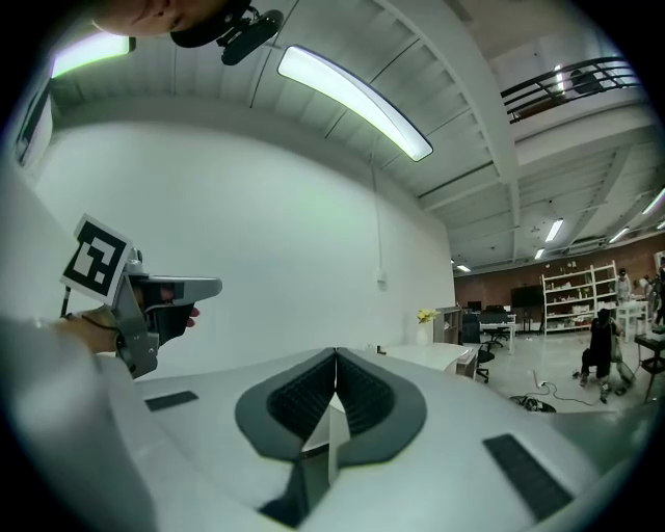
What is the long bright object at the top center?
A ceiling light.

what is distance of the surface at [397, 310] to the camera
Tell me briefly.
It's about 1.34 m away.

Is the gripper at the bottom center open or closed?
It is closed, with its fingertips touching.

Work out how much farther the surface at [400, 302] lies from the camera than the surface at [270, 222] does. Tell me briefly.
Close to 0.54 m.

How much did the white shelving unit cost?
Can't tell from the photo.

